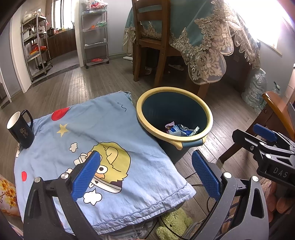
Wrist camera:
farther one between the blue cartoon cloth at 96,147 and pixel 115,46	pixel 115,46
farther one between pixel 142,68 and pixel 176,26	pixel 142,68
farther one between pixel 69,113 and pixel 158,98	pixel 158,98
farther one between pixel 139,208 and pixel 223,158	pixel 223,158
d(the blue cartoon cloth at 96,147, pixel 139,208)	19 cm
